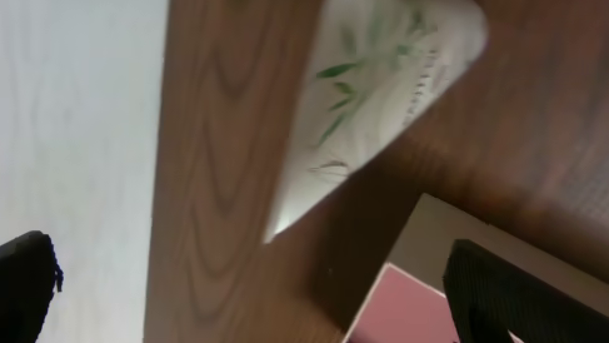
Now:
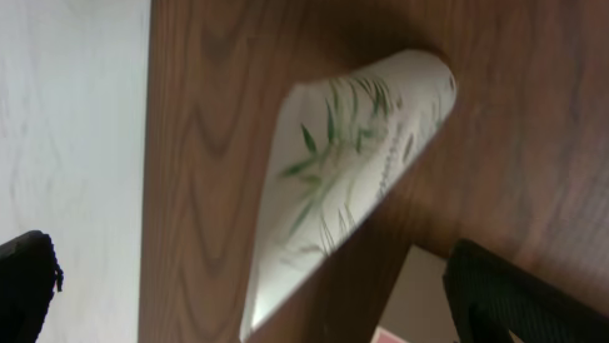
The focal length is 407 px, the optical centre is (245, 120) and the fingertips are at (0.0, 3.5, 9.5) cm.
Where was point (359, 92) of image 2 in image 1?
[400, 5]
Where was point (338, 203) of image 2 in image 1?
[368, 120]
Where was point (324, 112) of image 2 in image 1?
[367, 15]
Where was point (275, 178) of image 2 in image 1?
[315, 76]
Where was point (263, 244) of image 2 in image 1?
[294, 150]
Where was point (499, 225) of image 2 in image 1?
[514, 175]
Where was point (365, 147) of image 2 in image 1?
[401, 65]
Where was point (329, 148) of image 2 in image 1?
[367, 57]
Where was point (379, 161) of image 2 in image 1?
[411, 83]
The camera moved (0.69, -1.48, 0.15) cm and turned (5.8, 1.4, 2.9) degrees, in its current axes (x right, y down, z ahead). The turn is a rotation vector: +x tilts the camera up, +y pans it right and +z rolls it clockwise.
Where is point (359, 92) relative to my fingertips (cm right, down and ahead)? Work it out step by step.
Same point in image 1: (400, 5)
Lens distortion: small
With the camera's turn undone = (400, 5) rotated by (-5.8, -1.4, -2.9) degrees = (380, 42)
Disparity in y = 42 - 92 = -50 px
Pixels from centre = 42 - 120 = -78 px
Depth = (focal length * move down - pixels from centre * move ahead) / disparity = (407 * (-1.48) - (-78) * 0.15) / (-50) = (-602.36 - (-11.7)) / (-50) = -590.66 / (-50) = 11.8 cm
Right of the camera = (x - centre x) * depth / focal length = (359 - 245) * 11.8 / 407 = 3.3 cm
Down from the camera = (y - centre y) * depth / focal length = (92 - 120) * 11.8 / 407 = -0.8 cm
From the fingertips = (right, down, depth) - fingertips = (3.3, -0.8, 11.8) - (0.0, 3.5, 9.5) = (3.3, -4.3, 2.3) cm
If I closed now, would that point be between the fingertips? no
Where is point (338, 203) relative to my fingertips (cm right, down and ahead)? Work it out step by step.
Same point in image 1: (368, 120)
Lens distortion: small
With the camera's turn undone = (368, 120) rotated by (-5.8, -1.4, -2.9) degrees = (359, 155)
Disparity in y = 155 - 203 = -48 px
Pixels from centre = 155 - 120 = 35 px
Depth = (focal length * move down - pixels from centre * move ahead) / disparity = (407 * (-1.48) - 35 * 0.15) / (-48) = (-602.36 - 5.25) / (-48) = -607.61 / (-48) = 12.7 cm
Right of the camera = (x - centre x) * depth / focal length = (338 - 245) * 12.7 / 407 = 2.9 cm
Down from the camera = (y - centre y) * depth / focal length = (203 - 120) * 12.7 / 407 = 2.6 cm
From the fingertips = (right, down, depth) - fingertips = (2.9, 2.6, 12.7) - (0.0, 3.5, 9.5) = (2.9, -0.9, 3.2) cm
If I closed now, would that point be between the fingertips? no
